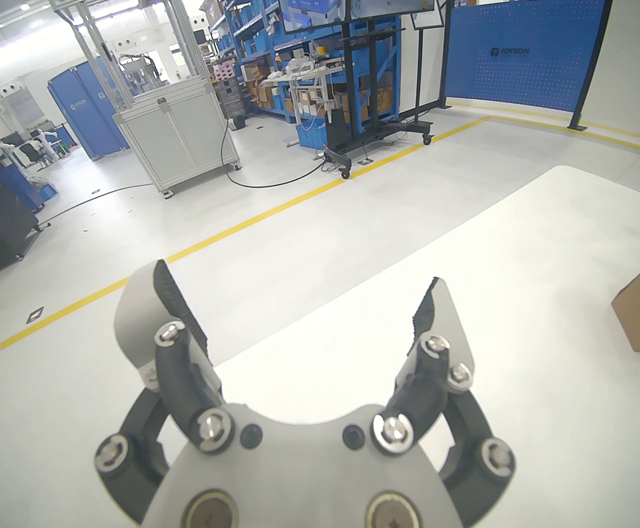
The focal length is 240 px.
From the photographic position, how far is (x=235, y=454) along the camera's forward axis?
2.09 inches

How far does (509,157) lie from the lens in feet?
6.127

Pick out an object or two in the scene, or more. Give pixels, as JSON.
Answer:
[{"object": "carton", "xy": [628, 316]}]

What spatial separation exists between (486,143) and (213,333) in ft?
9.085

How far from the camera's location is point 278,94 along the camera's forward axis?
3899 millimetres

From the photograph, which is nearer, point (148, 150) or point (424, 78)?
point (148, 150)

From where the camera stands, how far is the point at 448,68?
9.120 ft

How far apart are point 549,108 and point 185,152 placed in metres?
3.754

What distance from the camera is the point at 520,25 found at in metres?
1.964

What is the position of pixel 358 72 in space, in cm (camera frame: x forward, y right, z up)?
(211.8, 48.6, 180.2)

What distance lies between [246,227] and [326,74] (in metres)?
1.559

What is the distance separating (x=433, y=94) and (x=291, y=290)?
3.392 meters

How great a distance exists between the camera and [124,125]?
207.7 centimetres

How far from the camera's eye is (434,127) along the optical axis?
267.0cm

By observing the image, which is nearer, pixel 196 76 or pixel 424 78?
pixel 196 76

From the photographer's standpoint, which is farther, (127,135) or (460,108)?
(460,108)

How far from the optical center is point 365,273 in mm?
1257

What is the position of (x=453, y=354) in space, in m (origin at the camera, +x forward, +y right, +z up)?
(0.084, 0.053, -0.031)
